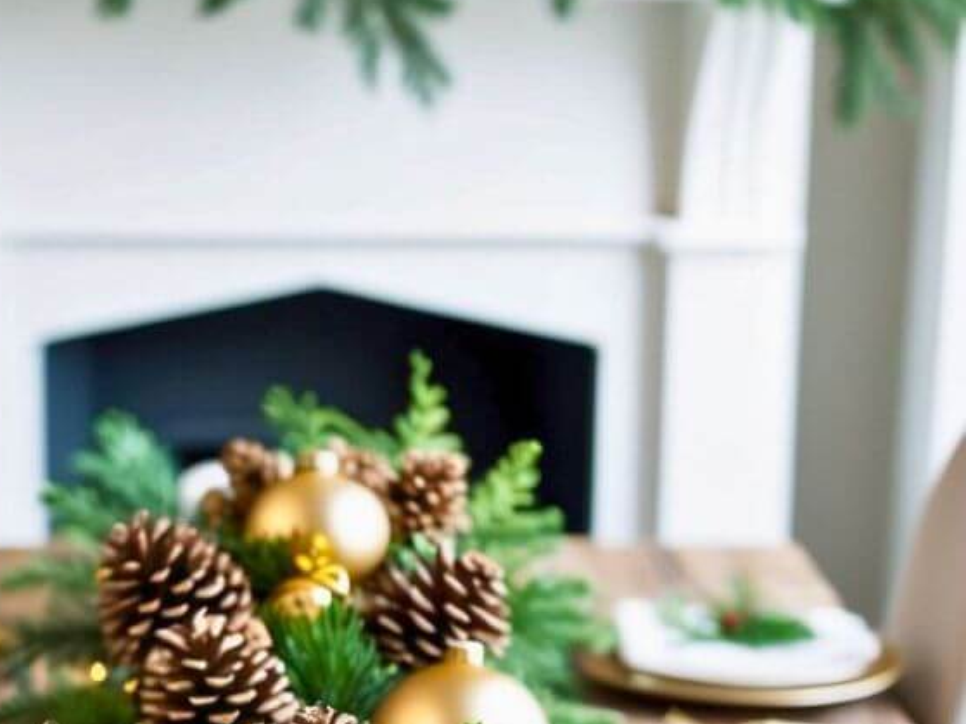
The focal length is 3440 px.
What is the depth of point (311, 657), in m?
2.150
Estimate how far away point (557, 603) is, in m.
2.569
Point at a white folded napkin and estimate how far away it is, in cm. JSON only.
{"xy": [745, 660], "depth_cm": 280.9}
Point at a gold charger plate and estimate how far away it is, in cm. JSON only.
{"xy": [743, 695], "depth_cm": 278.1}
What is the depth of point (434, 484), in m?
2.572
